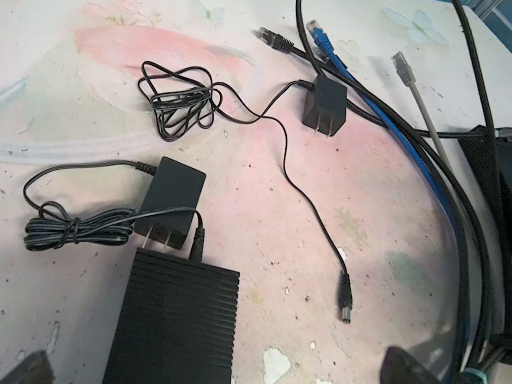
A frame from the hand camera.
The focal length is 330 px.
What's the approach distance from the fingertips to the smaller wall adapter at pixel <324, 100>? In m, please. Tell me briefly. 0.259 m forward.
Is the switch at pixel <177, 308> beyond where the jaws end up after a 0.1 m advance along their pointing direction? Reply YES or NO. NO
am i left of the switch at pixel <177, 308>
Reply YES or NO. NO
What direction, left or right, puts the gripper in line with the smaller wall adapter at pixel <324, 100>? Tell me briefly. Right, I think.
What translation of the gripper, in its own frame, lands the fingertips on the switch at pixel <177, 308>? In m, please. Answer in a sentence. Go 0.018 m left, 0.062 m down and 0.075 m forward.
